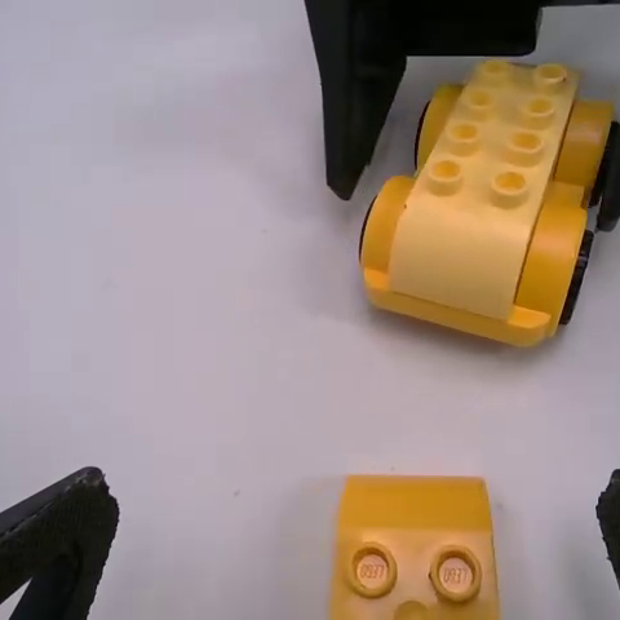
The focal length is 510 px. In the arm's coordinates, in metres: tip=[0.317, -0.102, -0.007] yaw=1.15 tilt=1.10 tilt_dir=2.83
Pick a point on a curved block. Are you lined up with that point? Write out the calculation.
Curved block: pixel (417, 549)
Where the gripper would land if it went straight down: (364, 514)
Error right in the picture ≈ 0.011 m
Error up in the picture ≈ -0.007 m
Picture right, in the arm's axes = (cos(yaw), sin(yaw)) = (cos(1.15), sin(1.15)) = (0.408, 0.913)
Picture up, in the arm's axes = (-sin(yaw), cos(yaw)) = (-0.913, 0.408)
Move = error right × picture right + error up × picture up = 0.011 × (0.408, 0.913) + (-0.007) × (-0.913, 0.408) = (0.011, 0.007) m
New position = tip + move = (0.317, -0.102) + (0.011, 0.007) = (0.328, -0.095) m
Distance to move = √(0.011² + 0.007²) = 0.013 m
Lined up (within 0.02 m)? 0.013 < 0.02, so yes
